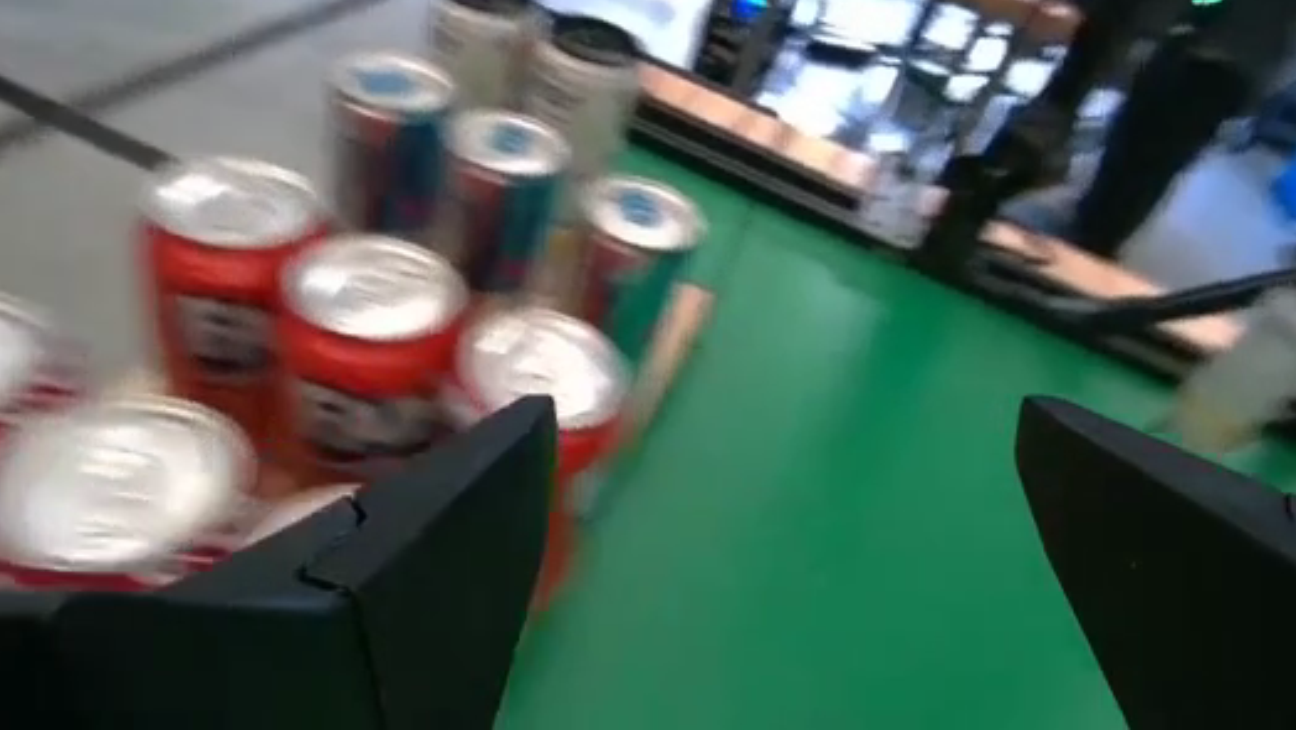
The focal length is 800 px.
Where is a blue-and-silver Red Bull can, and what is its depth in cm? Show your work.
Position in the image: (505, 164)
Opposite edges: (470, 289), (520, 115)
Apparent size = √((520 − 470)² + (289 − 115)²) = 181 px
Real size ≈ 8.4 cm
Distance from the camera = focal length × real size / apparent size = 800 × 8.4 / 181 = 37.1 cm
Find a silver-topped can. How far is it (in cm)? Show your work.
Position in the image: (490, 23)
Opposite edges: (431, 39), (537, 39)
Apparent size = 537 − 431 = 106 px
Real size ≈ 5.5 cm
Distance from the camera = focal length × real size / apparent size = 800 × 5.5 / 106 = 41.5 cm
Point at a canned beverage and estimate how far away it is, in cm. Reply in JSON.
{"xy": [100, 506], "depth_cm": 19.4}
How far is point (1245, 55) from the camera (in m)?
1.971
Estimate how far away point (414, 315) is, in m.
0.278
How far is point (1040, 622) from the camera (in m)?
0.480
